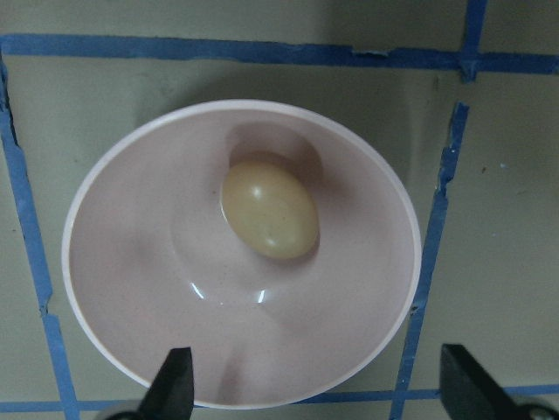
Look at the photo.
- For the hand to aim right at the egg, up or down according to its camera? Reply in plain English.
- Go up.
- Which way is the egg, left or right of the gripper jaws? Reply in plain English.
- Confirmed: left.
- Range to the egg (centimetres)? Reply in plain English.
- Around 19.4 cm.
